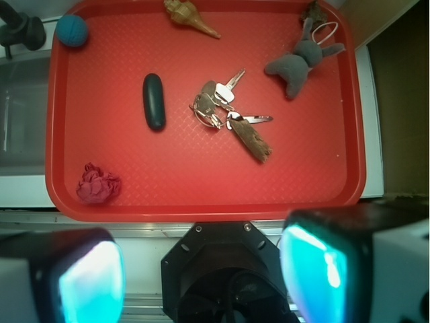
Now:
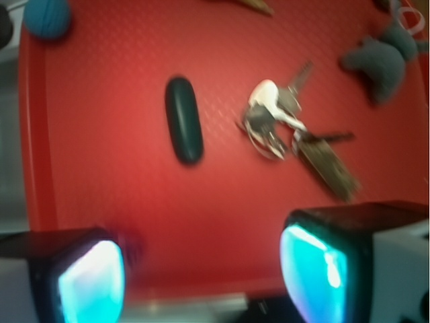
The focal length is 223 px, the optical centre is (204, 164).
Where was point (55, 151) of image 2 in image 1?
[68, 118]
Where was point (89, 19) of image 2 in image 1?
[99, 36]
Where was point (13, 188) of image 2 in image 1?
[36, 142]
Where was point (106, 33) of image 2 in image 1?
[110, 46]
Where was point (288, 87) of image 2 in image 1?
[226, 85]
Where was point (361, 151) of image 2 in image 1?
[277, 129]
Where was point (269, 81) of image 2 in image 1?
[213, 80]
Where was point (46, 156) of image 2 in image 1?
[62, 121]
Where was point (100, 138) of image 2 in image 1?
[99, 112]
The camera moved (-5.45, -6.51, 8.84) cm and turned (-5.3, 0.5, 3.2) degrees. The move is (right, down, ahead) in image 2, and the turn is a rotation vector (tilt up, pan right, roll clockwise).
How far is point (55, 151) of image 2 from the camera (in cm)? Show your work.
Same point in image 1: (68, 118)
Lens distortion: too large to triangulate
Depth by eye ≈ 19.4 cm
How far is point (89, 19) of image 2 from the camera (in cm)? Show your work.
Same point in image 1: (99, 36)
Lens distortion: too large to triangulate
Depth by eye ≈ 19.2 cm
